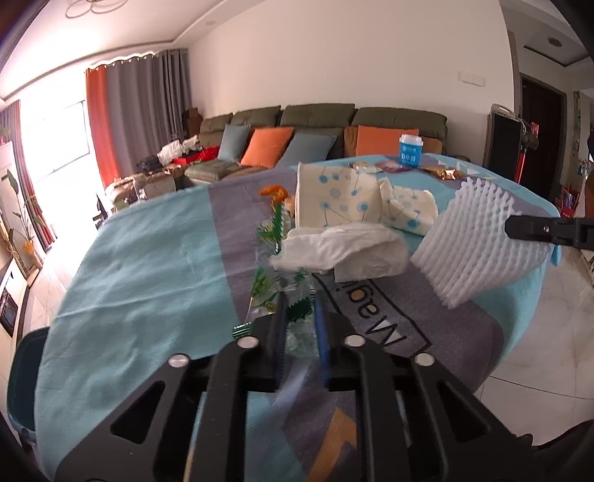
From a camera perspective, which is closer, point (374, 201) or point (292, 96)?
point (374, 201)

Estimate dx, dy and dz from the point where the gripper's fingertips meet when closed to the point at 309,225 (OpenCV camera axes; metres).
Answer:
(0.007, -0.046, 0.033)

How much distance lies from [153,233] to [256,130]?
6.585 feet

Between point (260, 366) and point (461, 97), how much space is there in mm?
1970

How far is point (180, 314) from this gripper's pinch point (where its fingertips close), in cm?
9.0

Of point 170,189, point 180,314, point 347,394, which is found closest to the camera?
point 347,394

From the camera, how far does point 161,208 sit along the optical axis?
1.021ft

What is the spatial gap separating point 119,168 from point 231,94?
2028 mm

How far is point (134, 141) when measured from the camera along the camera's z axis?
8.503 ft

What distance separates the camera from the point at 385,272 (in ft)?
0.447

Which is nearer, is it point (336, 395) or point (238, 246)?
point (336, 395)

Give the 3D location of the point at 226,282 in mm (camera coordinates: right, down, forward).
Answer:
(-59, 33, 174)

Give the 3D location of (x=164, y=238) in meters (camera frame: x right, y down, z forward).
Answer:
(-0.161, -0.002, 0.238)

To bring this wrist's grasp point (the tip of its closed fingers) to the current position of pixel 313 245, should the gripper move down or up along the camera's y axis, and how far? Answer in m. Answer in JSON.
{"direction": "up", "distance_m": 0.032}

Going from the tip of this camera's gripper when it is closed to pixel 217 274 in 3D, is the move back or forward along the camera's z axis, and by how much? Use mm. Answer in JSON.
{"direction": "forward", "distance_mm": 52}

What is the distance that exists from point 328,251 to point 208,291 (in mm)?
102

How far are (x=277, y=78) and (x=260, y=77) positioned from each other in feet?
0.896

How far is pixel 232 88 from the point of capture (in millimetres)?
2408

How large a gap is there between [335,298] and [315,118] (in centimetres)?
190.4

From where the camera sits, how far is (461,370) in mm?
93

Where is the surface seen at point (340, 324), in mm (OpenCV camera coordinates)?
(17, 35, 89)

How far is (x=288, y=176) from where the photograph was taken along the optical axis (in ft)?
1.305

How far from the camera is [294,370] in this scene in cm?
11.1

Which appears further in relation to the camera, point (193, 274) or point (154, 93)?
point (154, 93)

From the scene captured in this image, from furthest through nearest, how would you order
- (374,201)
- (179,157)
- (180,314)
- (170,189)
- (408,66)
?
(179,157), (408,66), (170,189), (374,201), (180,314)

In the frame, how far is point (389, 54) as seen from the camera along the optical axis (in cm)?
126.6

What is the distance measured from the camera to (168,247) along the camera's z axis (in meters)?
0.223
